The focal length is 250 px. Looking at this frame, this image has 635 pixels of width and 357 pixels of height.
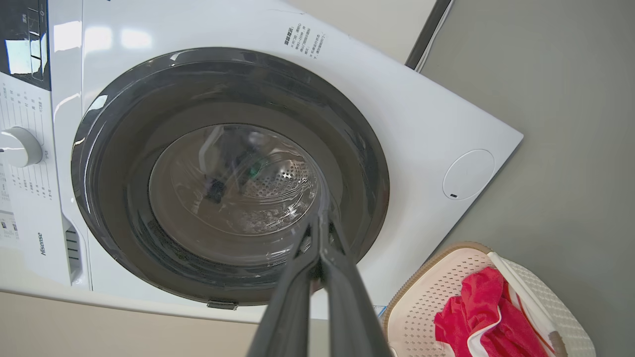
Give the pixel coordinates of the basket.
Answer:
(426, 302)

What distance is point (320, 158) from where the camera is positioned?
1.178 ft
